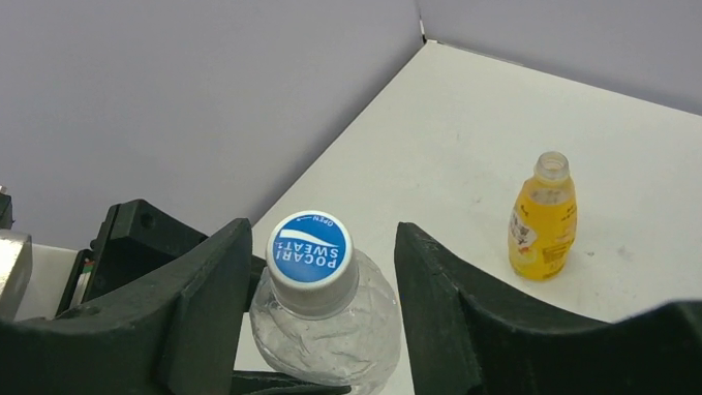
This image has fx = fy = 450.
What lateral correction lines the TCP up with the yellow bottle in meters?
right: 0.230 m
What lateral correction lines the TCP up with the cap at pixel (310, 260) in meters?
left: 0.004 m
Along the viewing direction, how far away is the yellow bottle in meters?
~0.478 m
